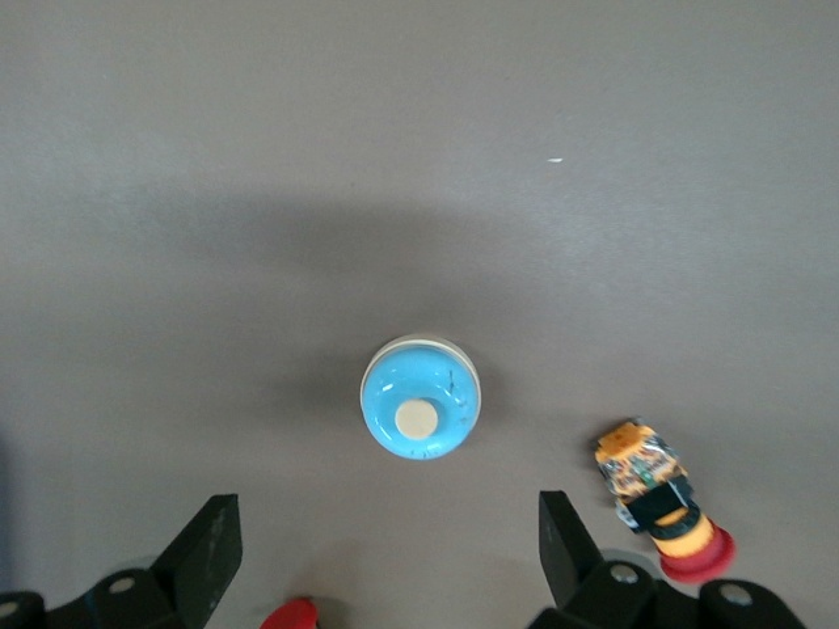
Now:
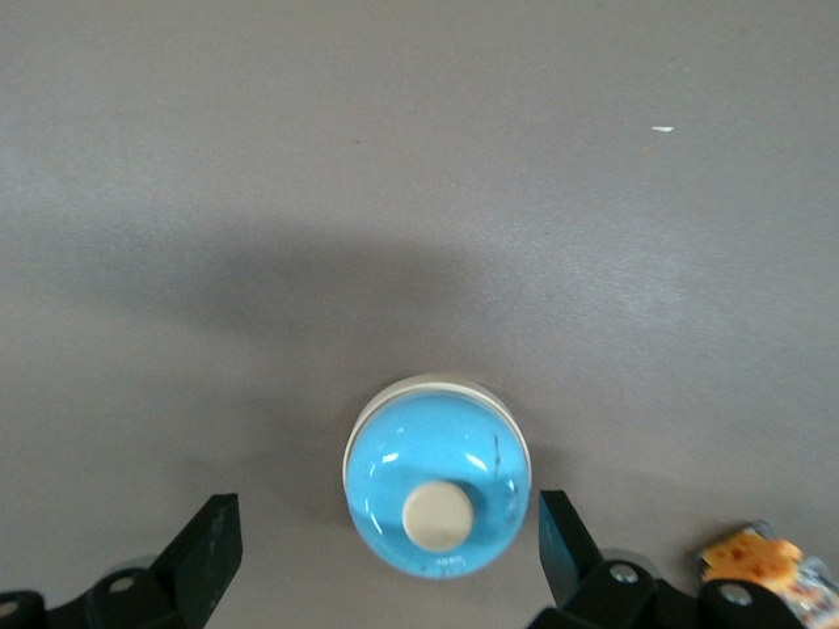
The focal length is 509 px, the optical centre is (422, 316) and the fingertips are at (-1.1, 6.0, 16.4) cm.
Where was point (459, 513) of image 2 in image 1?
[429, 416]
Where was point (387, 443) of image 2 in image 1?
[385, 379]
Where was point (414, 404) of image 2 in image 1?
[402, 354]
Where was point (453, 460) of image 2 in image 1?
[425, 386]
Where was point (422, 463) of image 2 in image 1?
[407, 389]
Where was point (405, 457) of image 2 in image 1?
[397, 386]
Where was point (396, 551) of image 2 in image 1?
[393, 440]
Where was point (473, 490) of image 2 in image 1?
[438, 404]
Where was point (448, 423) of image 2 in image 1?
[422, 365]
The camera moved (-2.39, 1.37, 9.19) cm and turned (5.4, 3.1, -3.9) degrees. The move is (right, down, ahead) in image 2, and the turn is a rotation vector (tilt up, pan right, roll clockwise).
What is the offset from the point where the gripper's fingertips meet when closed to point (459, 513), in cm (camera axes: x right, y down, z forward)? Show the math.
Match in image 1: (429, 416)
Lens distortion: small
With the camera's turn undone = (429, 416) rotated by (-5.4, -3.1, 3.9) degrees = (393, 466)
Parallax in x = 393 - 459 = -66 px
Pixels from centre = 393 - 422 = -29 px
Depth = (focal length × move right - pixels from centre × move ahead) / parallax = (509 × (-2.39) - (-29) × 9.19) / (-66) = (-1216.51 - (-266.51)) / (-66) = -950 / (-66) = 14.4 cm
Right of the camera = (x - centre x) × depth / focal length = (459 - 422) × 14.4 / 509 = 1.0 cm
Down from the camera = (y - centre y) × depth / focal length = (513 - 316) × 14.4 / 509 = 5.6 cm
Offset = (right, down, depth) - fingertips = (1.0, 5.6, 14.4) - (-1.1, 6.0, 16.4) = (2.1, -0.4, -2.0) cm
If I closed now, would that point be between the fingertips? maybe
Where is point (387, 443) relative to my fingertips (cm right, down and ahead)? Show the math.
Match in image 1: (385, 379)
Lens distortion: small
With the camera's turn undone = (385, 379) rotated by (-5.4, -3.1, 3.9) degrees = (350, 425)
Parallax in x = 350 - 387 = -37 px
Pixels from centre = 350 - 422 = -72 px
Depth = (focal length × move right - pixels from centre × move ahead) / parallax = (509 × (-2.39) - (-72) × 9.19) / (-37) = (-1216.51 - (-661.68)) / (-37) = -554.83 / (-37) = 15.0 cm
Right of the camera = (x - centre x) × depth / focal length = (387 - 422) × 15.0 / 509 = -1.0 cm
Down from the camera = (y - centre y) × depth / focal length = (443 - 316) × 15.0 / 509 = 3.7 cm
Offset = (right, down, depth) - fingertips = (-1.0, 3.7, 15.0) - (-1.1, 6.0, 16.4) = (0.1, -2.3, -1.4) cm
If I closed now, would that point be between the fingertips? no
